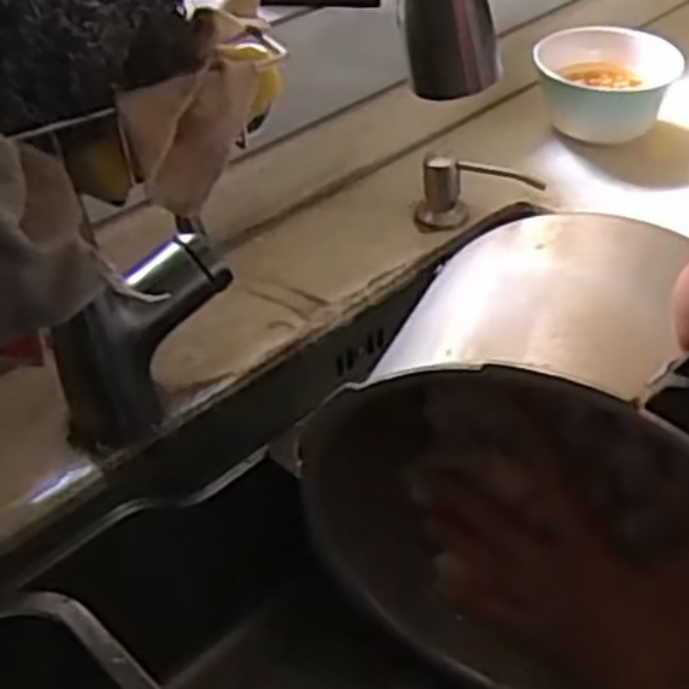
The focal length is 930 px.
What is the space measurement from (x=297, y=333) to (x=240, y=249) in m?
0.105

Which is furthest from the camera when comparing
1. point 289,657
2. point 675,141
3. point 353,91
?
point 353,91

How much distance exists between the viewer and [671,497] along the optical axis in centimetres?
48.8

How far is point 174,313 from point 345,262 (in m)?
0.175

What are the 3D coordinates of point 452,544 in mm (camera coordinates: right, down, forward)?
(62, 113, 534)

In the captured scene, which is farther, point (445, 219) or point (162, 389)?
point (445, 219)

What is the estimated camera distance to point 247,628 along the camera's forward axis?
2.304 feet

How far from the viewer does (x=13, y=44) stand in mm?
323

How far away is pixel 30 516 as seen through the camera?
541mm

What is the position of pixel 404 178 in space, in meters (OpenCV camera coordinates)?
(0.051, -0.140, 0.776)

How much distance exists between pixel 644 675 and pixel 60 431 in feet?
1.187

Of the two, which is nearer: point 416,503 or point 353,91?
point 416,503

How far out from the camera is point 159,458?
583mm

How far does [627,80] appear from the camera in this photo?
82.0 cm

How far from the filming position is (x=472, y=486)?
531 mm

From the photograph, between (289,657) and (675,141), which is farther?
(675,141)

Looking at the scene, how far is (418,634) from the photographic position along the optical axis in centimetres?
52.9

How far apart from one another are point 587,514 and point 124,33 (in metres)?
0.333

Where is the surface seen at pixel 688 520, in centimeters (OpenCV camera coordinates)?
(18.0, 9.2, 47.7)

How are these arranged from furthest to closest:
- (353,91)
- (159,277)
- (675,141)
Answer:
1. (353,91)
2. (675,141)
3. (159,277)

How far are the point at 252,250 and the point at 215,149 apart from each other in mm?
333

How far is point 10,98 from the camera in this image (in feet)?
1.084

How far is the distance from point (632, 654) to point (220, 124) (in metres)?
0.298
